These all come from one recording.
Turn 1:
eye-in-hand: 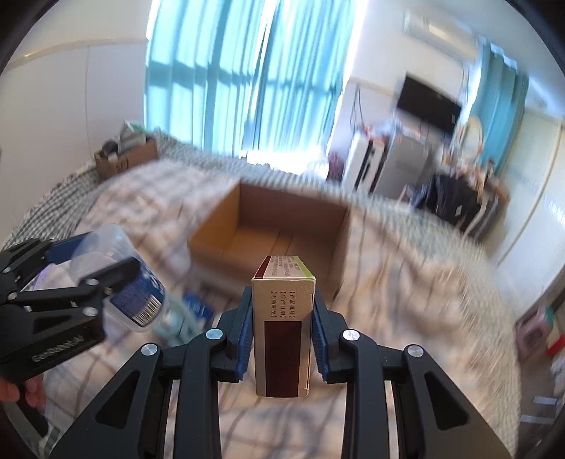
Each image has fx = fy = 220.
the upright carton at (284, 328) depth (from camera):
91 millimeters.
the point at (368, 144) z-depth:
1693 millimeters.
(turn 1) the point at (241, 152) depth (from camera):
2291 millimeters.
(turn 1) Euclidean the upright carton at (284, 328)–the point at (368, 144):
1966 millimeters.
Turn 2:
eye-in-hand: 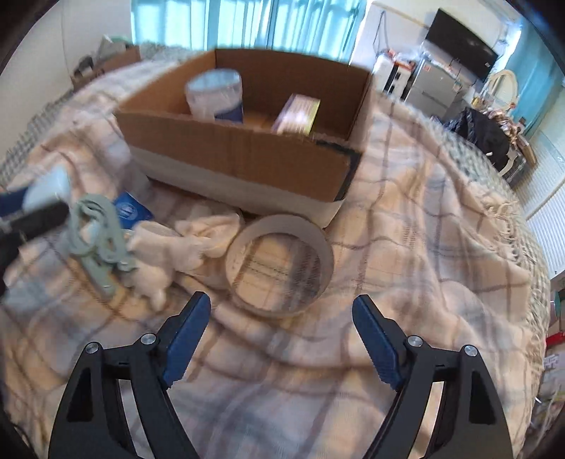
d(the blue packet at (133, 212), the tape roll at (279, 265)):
153 millimeters.
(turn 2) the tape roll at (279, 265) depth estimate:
185 millimeters.
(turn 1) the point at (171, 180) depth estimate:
521 millimeters.
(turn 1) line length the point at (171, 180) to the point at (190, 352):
566 millimeters.
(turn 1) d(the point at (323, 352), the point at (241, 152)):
2478 millimeters.
